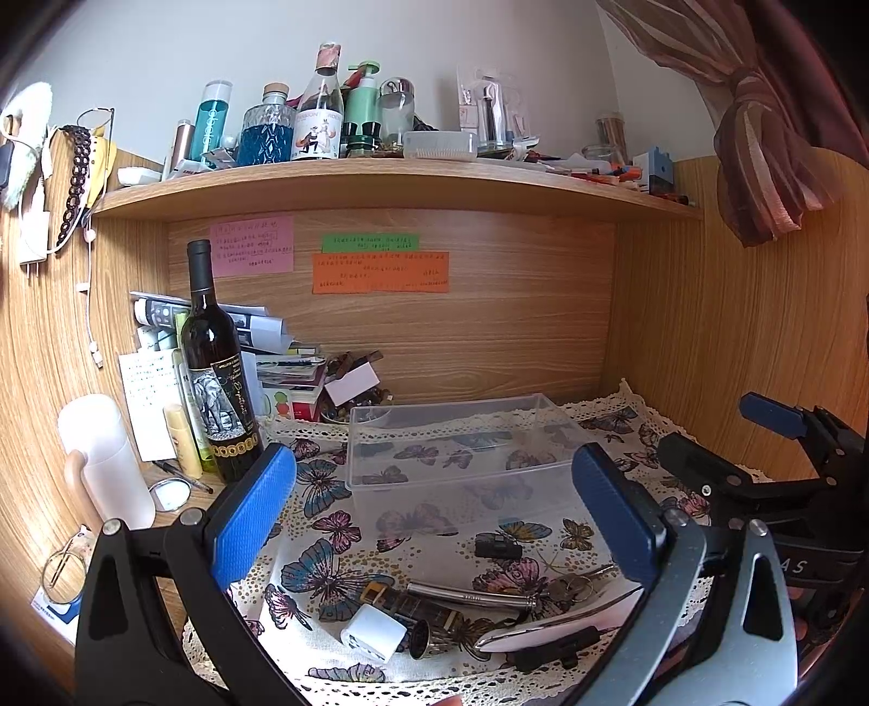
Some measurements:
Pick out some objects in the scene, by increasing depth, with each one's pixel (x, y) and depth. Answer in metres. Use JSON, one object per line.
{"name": "silver metal tube", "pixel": [480, 599], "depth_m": 0.209}
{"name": "clear plastic box", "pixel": [437, 145], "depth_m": 0.241}
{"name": "blue liquid bottle", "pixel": [266, 132], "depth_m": 0.249}
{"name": "white glass bottle", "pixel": [316, 135], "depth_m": 0.256}
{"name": "black plastic clip", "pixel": [487, 545], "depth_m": 0.272}
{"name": "blue liquid bottle", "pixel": [211, 116], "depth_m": 0.275}
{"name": "dark wine bottle", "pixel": [209, 344], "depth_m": 0.288}
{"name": "small round mirror", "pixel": [169, 495], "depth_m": 0.290}
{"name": "yellow tube", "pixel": [180, 433], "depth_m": 0.314}
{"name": "green pump bottle", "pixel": [362, 107], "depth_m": 0.343}
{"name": "clear plastic box", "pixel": [440, 468], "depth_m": 0.395}
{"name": "orange paper note", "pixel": [422, 271], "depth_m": 0.495}

